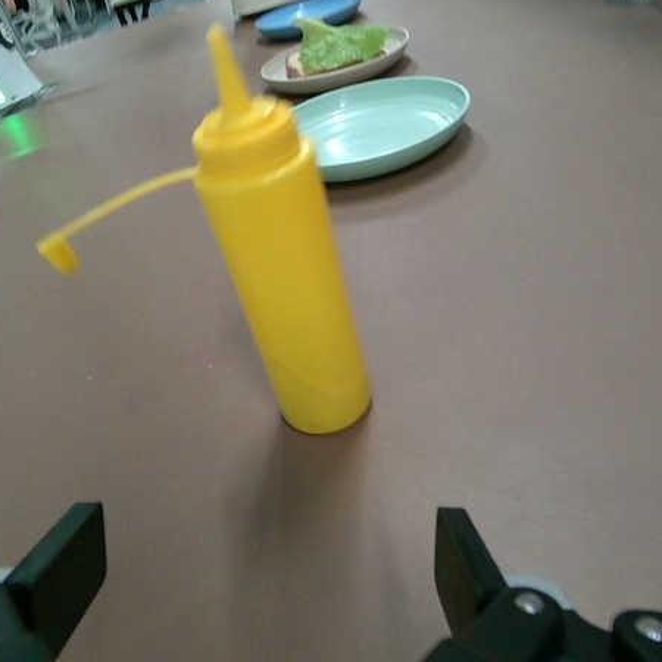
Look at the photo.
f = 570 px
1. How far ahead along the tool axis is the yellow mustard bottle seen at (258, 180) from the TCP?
4.4 centimetres
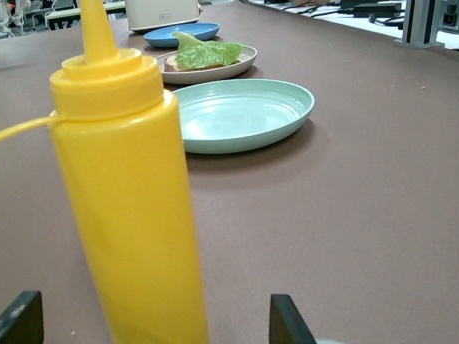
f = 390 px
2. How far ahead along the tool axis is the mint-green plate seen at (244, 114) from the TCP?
31.1 centimetres
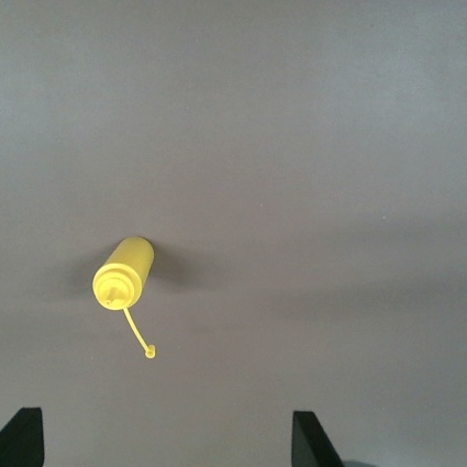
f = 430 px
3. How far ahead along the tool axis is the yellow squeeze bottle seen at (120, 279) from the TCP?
24.3 centimetres
